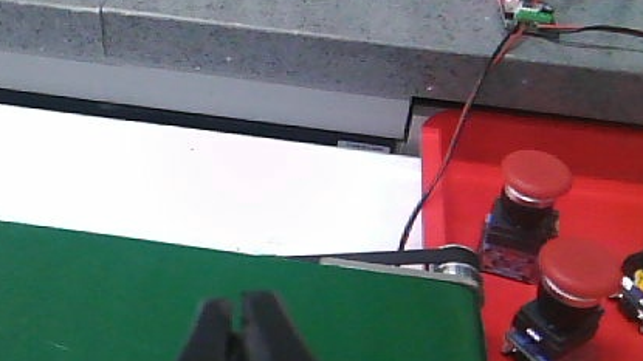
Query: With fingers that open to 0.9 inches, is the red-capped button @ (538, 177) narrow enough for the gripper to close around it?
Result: no
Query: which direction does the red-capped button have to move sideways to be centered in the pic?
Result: left
